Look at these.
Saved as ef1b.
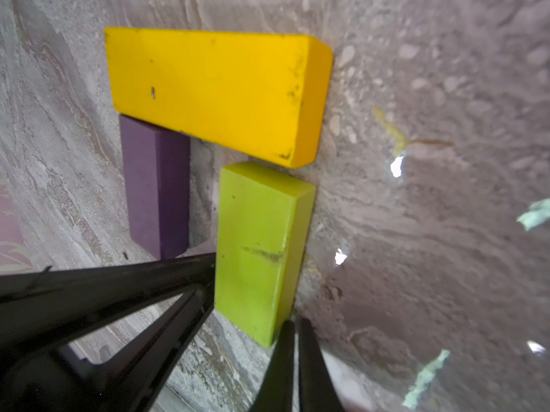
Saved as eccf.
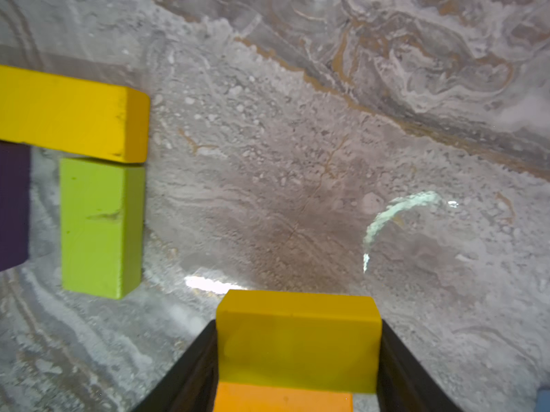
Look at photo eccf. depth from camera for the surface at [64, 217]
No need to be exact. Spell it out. Eleven centimetres.
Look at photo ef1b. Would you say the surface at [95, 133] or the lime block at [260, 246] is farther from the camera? The surface at [95, 133].
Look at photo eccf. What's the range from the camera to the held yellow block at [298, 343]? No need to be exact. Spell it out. Eight centimetres.
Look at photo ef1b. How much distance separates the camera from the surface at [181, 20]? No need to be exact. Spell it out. Nine centimetres.
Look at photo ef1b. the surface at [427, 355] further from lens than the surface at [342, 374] No.
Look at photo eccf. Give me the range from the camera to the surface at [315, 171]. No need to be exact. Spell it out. Eleven centimetres.
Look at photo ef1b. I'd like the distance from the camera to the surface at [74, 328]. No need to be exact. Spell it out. Seven centimetres.
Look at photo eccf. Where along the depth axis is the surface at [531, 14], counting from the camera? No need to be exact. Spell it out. Nine centimetres.
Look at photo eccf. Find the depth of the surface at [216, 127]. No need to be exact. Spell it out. Eleven centimetres.
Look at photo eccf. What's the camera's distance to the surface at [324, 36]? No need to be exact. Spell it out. Ten centimetres.
